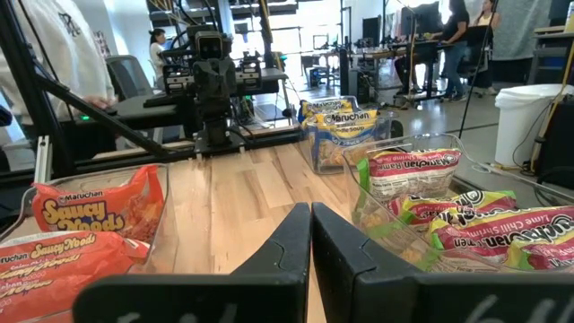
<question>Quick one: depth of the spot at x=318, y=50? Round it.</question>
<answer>5.1 m</answer>
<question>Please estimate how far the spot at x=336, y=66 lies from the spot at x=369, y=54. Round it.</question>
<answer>0.6 m</answer>
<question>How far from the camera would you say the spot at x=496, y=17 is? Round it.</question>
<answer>4.8 m</answer>
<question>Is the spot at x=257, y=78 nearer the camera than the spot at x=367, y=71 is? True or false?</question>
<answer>true</answer>
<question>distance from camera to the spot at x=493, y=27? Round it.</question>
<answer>4.8 m</answer>
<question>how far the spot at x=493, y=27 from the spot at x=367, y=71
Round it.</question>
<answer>2.1 m</answer>
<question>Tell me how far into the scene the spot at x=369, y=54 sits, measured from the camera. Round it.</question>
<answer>4.9 m</answer>
